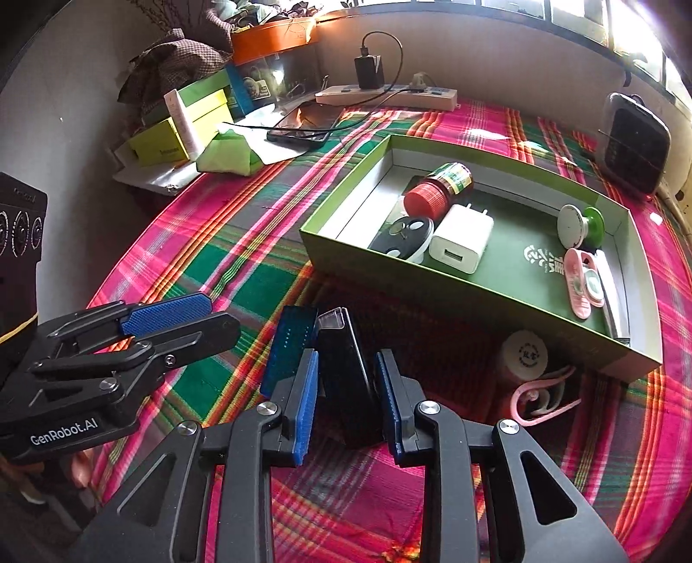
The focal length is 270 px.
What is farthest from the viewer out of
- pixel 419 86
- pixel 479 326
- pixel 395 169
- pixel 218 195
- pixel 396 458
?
pixel 419 86

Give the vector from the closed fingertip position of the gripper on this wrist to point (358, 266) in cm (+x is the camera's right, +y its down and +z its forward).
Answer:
(0.7, -5.0, 1.9)

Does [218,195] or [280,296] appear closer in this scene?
[280,296]

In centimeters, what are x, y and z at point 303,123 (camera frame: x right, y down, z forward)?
(-5.6, -22.9, 31.0)

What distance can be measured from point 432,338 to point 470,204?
0.122 meters

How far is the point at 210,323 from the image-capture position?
0.110 m

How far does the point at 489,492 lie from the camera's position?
54 mm

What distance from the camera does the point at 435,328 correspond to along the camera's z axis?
14.2cm

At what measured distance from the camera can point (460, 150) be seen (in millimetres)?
191

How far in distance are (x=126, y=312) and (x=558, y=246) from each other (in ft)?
0.983

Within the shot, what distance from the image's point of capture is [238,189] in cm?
27.2

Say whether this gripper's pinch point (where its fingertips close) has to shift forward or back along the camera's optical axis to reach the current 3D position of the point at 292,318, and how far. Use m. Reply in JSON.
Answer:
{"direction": "forward", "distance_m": 0.018}

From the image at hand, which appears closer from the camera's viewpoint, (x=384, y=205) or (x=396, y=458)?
(x=396, y=458)

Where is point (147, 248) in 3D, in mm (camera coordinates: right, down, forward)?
(-233, -49, 250)

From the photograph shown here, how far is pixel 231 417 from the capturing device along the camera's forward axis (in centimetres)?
13.0

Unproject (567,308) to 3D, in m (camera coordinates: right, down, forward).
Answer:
(0.145, 0.012, 0.127)

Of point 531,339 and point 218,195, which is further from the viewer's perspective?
point 218,195

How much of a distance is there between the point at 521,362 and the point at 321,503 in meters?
0.118

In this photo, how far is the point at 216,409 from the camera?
0.440 ft

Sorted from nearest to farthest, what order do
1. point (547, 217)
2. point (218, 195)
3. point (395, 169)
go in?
1. point (547, 217)
2. point (395, 169)
3. point (218, 195)

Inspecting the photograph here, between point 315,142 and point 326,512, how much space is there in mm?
343

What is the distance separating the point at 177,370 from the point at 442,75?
0.638 m

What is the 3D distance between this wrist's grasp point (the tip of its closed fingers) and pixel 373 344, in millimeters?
22

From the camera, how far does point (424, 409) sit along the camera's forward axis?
0.077 metres

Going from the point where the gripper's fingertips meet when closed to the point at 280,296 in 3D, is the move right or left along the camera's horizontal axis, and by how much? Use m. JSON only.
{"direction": "left", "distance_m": 0.043}

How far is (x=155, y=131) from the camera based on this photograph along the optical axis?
370mm

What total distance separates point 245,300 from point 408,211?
5.16 inches
